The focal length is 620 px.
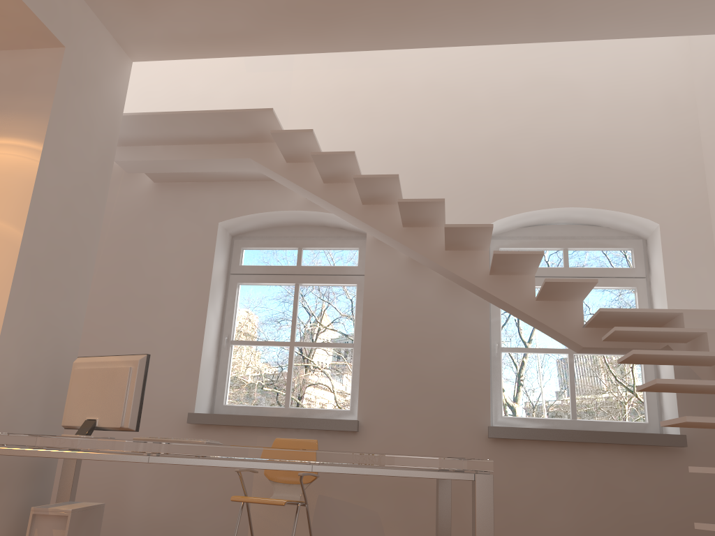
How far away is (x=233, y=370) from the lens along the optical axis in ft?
23.4

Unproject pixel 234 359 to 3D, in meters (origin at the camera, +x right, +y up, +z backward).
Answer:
(-1.42, -1.05, -7.17)

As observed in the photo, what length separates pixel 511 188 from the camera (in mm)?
5081

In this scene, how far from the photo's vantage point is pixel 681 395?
4.42 meters

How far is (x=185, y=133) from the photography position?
15.4 ft

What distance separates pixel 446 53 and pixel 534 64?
0.78 m

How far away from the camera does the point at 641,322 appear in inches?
149

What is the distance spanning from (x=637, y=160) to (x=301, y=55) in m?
3.10

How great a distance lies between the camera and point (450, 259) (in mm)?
4272

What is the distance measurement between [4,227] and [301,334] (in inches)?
161

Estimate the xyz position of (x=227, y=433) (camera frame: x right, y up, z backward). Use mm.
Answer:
(-1010, -1286, -4803)

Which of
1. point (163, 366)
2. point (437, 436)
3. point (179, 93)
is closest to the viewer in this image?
point (437, 436)

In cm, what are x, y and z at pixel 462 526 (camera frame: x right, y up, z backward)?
(74, -182, -437)

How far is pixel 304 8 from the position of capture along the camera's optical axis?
387 centimetres

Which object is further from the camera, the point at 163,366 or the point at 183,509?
the point at 163,366

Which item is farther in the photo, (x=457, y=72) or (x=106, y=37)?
(x=457, y=72)

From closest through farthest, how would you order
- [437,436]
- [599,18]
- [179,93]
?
1. [599,18]
2. [437,436]
3. [179,93]

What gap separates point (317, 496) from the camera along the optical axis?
180 inches

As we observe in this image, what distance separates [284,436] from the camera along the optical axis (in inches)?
186

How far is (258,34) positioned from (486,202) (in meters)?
2.21

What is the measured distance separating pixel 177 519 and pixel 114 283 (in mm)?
2031

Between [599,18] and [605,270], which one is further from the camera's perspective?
[605,270]

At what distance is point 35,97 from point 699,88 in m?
4.88
